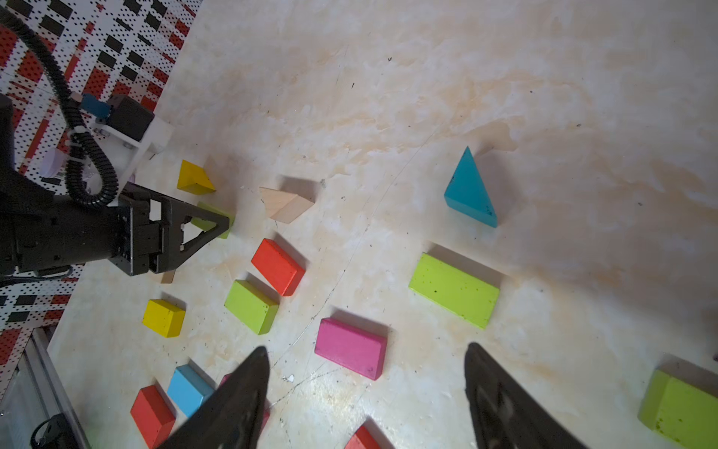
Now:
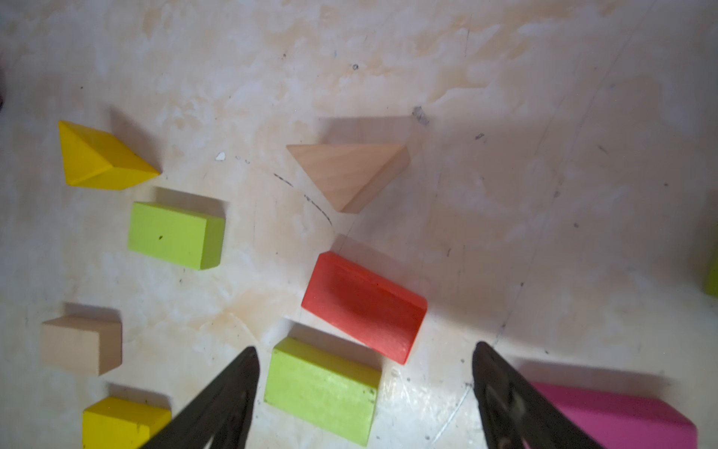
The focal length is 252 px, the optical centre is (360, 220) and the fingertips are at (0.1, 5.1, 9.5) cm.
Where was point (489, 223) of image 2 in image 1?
[338, 238]
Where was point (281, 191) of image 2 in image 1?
[262, 208]
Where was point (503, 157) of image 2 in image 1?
[350, 208]
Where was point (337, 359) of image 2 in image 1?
[261, 294]
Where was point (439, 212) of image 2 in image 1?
[320, 229]
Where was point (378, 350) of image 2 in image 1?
[274, 287]
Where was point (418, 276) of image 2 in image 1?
[304, 259]
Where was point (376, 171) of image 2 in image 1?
[284, 203]
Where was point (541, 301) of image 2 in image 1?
[350, 280]
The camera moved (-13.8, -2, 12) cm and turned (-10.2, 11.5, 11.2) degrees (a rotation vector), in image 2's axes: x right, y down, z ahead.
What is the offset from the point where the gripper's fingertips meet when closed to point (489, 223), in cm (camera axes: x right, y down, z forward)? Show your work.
Same point in image 1: (338, 238)
Lens distortion: small
Corrected for the turn = (338, 238) rotated by (10.2, -11.5, -11.2) degrees = (285, 202)
Disparity in x = 285 - 489 = -204 px
Pixels from centre = 285 - 360 = -75 px
Depth = (focal length * move right - pixels from centre * move ahead) / disparity = (252 * (-13.8) - (-75) * 12) / (-204) = (-3477.6 - (-900)) / (-204) = -2577.6 / (-204) = 12.6 cm
Right of the camera = (x - centre x) * depth / focal length = (489 - 360) * 12.6 / 252 = 6.4 cm
Down from the camera = (y - centre y) * depth / focal length = (223 - 220) * 12.6 / 252 = 0.1 cm
Offset = (right, down, depth) - fingertips = (6.4, 0.1, 12.6) - (0.1, 5.1, 9.5) = (6.3, -5.0, 3.1) cm
Between the fingers? no
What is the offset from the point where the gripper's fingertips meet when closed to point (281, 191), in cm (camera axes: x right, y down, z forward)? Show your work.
Same point in image 1: (262, 208)
Lens distortion: small
Corrected for the turn = (262, 208) rotated by (10.2, -11.5, -11.2) degrees = (190, 186)
Disparity in x = 190 - 281 = -91 px
Pixels from centre = 190 - 360 = -170 px
Depth = (focal length * move right - pixels from centre * move ahead) / disparity = (252 * (-13.8) - (-170) * 12) / (-91) = (-3477.6 - (-2040)) / (-91) = -1437.6 / (-91) = 15.8 cm
Right of the camera = (x - centre x) * depth / focal length = (281 - 360) * 15.8 / 252 = -5.0 cm
Down from the camera = (y - centre y) * depth / focal length = (191 - 220) * 15.8 / 252 = -1.8 cm
Offset = (right, down, depth) - fingertips = (-5.0, -1.8, 15.8) - (0.1, 5.1, 9.5) = (-5.1, -6.9, 6.3) cm
Between the fingers? no
